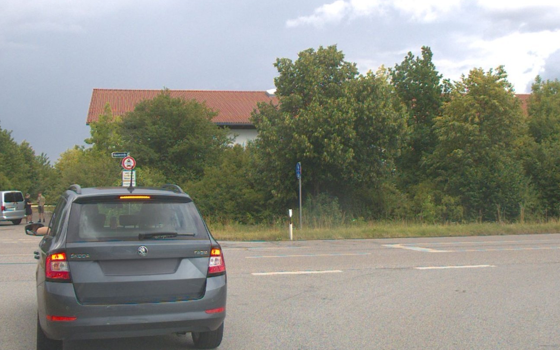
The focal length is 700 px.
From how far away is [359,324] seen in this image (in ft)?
24.9

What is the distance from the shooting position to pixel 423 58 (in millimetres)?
42109

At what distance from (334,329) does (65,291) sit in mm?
3143

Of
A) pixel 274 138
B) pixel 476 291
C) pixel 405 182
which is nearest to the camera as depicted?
pixel 476 291

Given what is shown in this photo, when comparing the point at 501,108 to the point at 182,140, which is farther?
the point at 182,140

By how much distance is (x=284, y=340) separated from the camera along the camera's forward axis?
22.5 feet

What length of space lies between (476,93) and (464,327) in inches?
1170

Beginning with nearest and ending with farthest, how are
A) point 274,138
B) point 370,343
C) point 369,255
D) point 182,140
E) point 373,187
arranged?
point 370,343, point 369,255, point 274,138, point 373,187, point 182,140

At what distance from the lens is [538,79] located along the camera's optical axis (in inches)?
1717

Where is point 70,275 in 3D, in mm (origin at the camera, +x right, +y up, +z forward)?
(-1644, -755, 5385)

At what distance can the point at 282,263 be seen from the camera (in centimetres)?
1415

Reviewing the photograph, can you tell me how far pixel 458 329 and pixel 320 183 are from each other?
30952 mm

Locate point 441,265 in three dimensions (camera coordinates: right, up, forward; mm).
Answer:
(2983, -1593, 13055)

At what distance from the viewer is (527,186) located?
3379 cm

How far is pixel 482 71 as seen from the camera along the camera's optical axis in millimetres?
36668

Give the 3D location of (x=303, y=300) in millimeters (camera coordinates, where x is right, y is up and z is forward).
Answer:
(309, -1584, 9234)

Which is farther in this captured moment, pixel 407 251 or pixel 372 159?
pixel 372 159

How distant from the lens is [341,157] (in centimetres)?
3162

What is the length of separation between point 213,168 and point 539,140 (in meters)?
18.3

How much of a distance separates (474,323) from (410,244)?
40.4ft

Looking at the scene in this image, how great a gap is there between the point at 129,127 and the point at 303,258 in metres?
26.2

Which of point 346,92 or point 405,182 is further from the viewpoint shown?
point 405,182

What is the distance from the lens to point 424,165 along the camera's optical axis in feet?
130
